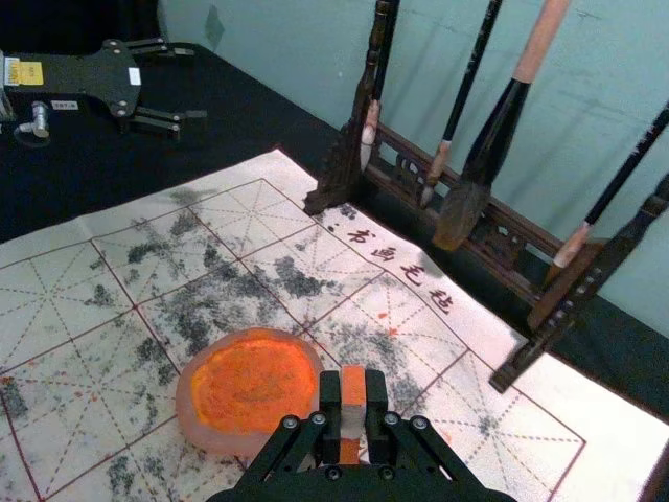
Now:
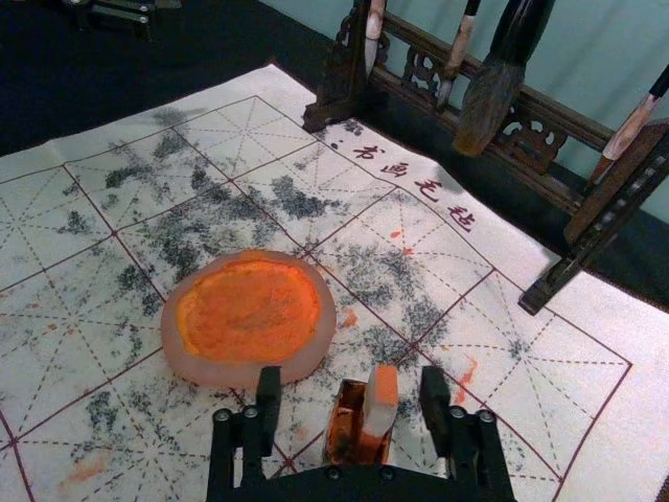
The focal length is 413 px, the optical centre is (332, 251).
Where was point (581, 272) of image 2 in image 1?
[544, 354]
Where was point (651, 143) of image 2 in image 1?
[590, 257]
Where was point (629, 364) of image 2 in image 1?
[584, 441]
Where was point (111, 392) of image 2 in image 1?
[128, 457]
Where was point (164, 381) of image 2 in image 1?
[176, 447]
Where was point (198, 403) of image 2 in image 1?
[205, 469]
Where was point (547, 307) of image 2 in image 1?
[514, 386]
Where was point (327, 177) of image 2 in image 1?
[324, 258]
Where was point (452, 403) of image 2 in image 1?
hidden
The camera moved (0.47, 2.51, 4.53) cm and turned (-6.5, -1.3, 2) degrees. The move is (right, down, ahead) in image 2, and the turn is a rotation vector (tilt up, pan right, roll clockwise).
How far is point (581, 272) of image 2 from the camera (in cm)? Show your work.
Same point in image 1: (544, 354)
Lens distortion: small
With the camera's turn undone = (544, 354) rotated by (6.5, 1.3, -2) degrees = (554, 299)
Parallax in x = 554 - 581 = -27 px
Pixels from centre = 554 - 332 = 222 px
Depth = (focal length * move right - pixels from centre * move ahead) / parallax = (413 * 0.47 - 222 * 4.53) / (-27) = (194.11 - 1005.66) / (-27) = -811.55 / (-27) = 30.1 cm
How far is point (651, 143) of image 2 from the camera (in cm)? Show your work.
Same point in image 1: (590, 257)
Lens distortion: small
With the camera's turn undone = (590, 257) rotated by (6.5, 1.3, -2) degrees = (604, 200)
Parallax in y = 200 - 143 = 57 px
Pixels from centre = 200 - 251 = -51 px
Depth = (focal length * move down - pixels from centre * move ahead) / parallax = (413 * 2.51 - (-51) * 4.53) / 57 = (1036.63 - (-231.03)) / 57 = 1267.66 / 57 = 22.2 cm
